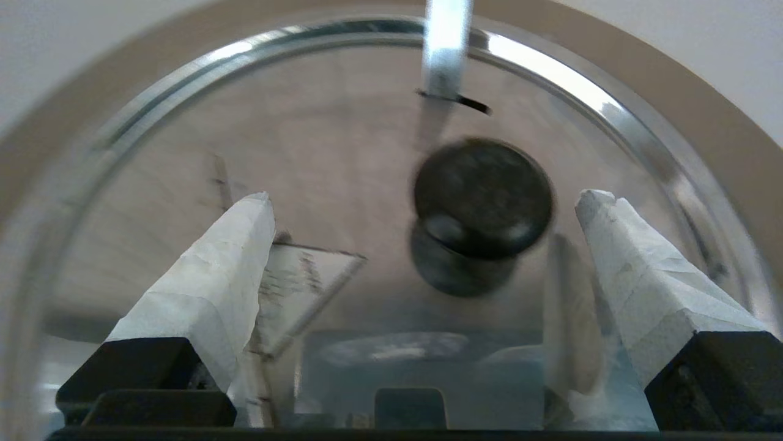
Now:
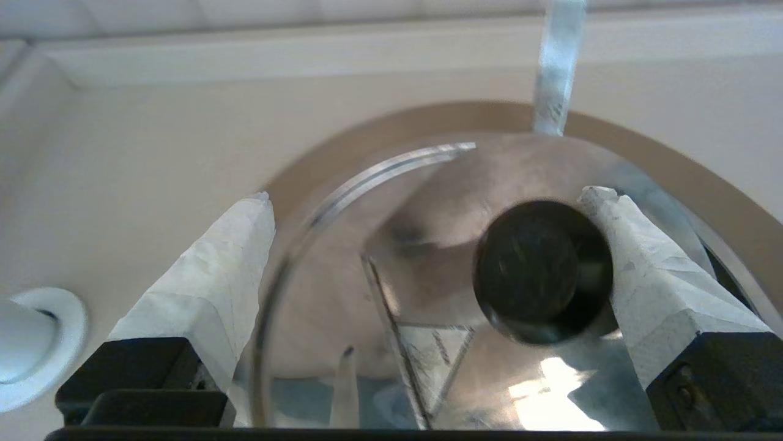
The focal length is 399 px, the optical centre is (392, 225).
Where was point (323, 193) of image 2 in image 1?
[160, 72]
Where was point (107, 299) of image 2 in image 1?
out of view
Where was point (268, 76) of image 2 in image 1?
out of view
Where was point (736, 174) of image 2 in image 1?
[690, 53]
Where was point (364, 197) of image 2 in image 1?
[219, 79]
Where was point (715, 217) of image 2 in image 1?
[661, 99]
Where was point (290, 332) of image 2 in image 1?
[91, 246]
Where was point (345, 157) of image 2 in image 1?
[199, 31]
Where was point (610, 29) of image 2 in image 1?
out of view
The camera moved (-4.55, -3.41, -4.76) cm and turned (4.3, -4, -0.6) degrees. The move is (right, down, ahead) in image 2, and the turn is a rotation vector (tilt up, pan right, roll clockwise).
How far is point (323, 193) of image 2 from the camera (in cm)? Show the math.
Same point in image 1: (160, 72)
Lens distortion: small
Corrected for the turn = (160, 72) rotated by (-4.3, 4, 0.6) degrees = (202, 108)
Parallax in x = 202 - 323 = -121 px
Pixels from centre = 202 - 392 = -190 px
Depth = (focal length * move right - pixels from centre * move ahead) / parallax = (399 * (-4.55) - (-190) * (-4.76)) / (-121) = (-1815.45 - 904.4) / (-121) = -2719.85 / (-121) = 22.5 cm
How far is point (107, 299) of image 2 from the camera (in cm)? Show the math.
Same point in image 1: out of view, so can't triangulate
Depth by eye: about 20.1 cm
